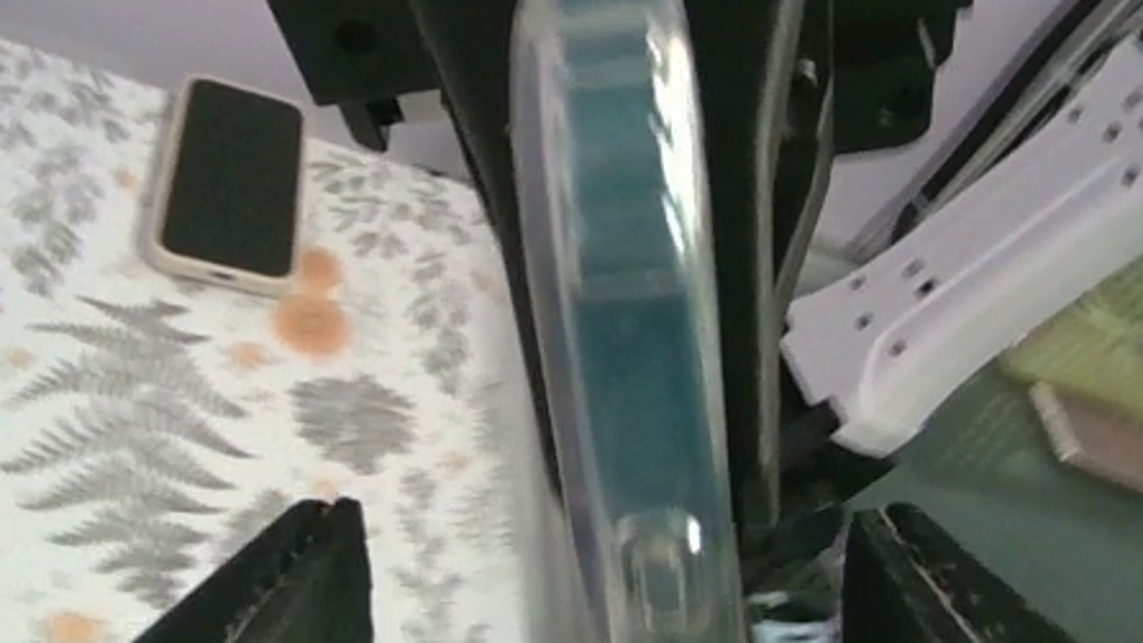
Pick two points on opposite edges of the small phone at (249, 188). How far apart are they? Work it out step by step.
Physical span: about 7.4 cm
Edge pixels: (159, 169), (299, 199)
Span in the image = sqrt((299 - 159)^2 + (199 - 169)^2) = 143 px
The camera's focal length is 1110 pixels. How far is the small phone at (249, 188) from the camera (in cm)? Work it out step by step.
Depth = focal length * physical span / span in the image = 1110 * 7.4 / 143 = 57.4 cm
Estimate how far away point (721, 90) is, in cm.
11.4
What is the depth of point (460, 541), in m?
0.515
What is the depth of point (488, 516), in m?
0.534
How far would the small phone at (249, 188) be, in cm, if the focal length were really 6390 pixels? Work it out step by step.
Depth = focal length * physical span / span in the image = 6390 * 7.4 / 143 = 330.7 cm
